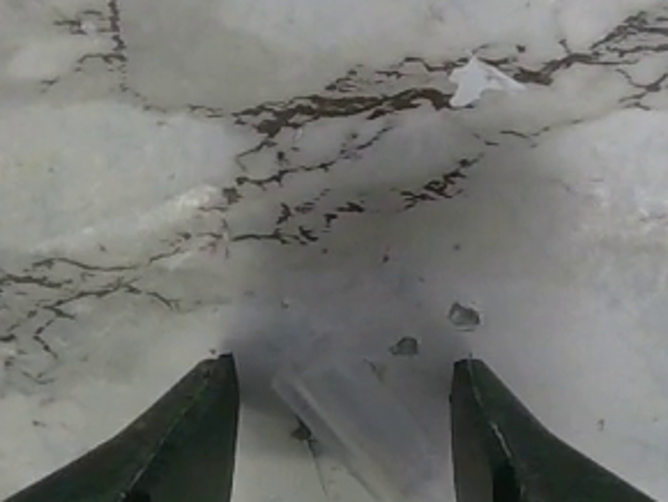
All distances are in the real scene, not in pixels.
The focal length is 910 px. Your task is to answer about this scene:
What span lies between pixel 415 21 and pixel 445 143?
0.02 m

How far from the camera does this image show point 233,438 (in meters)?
0.14

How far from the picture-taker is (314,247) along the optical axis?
14.4 centimetres

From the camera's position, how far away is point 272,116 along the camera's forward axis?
0.447ft

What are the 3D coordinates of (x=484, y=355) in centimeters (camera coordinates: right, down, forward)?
(2.5, 1.7, 14.8)

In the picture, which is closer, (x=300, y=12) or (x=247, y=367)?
(x=300, y=12)

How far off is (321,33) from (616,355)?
70mm

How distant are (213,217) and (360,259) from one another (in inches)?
0.95

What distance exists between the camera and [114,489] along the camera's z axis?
0.09 meters

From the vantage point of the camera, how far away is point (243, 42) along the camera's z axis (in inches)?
5.22

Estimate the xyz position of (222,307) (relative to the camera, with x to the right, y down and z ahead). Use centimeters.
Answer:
(-1.8, 0.9, 14.9)

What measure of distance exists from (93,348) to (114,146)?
0.04m

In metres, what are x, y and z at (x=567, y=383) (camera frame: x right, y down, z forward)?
(0.039, 0.022, 0.149)

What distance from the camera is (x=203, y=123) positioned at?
138mm

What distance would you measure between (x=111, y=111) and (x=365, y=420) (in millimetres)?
66

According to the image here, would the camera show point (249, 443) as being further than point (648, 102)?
Yes

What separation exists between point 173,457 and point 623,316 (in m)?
0.08

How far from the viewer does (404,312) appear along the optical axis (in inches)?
5.77

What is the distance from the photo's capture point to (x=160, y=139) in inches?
5.49

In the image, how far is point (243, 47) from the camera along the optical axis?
0.436 ft
